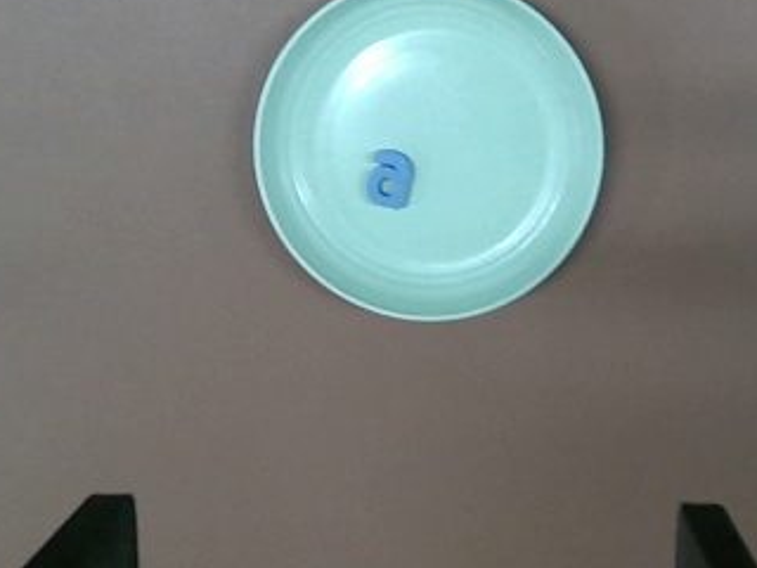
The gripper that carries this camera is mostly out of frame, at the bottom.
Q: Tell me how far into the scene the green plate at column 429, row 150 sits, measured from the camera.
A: 54.6 centimetres
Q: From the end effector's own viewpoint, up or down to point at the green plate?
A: Up
